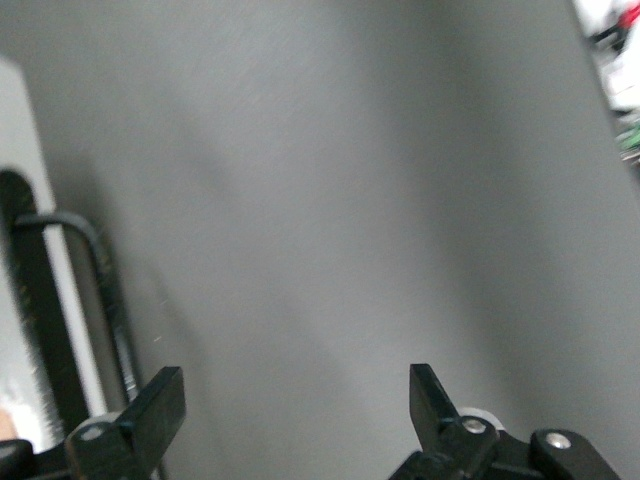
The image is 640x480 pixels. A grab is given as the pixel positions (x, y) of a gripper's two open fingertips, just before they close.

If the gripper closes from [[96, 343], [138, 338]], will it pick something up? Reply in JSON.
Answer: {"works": true}

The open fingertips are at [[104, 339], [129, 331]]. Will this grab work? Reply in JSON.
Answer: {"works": true}

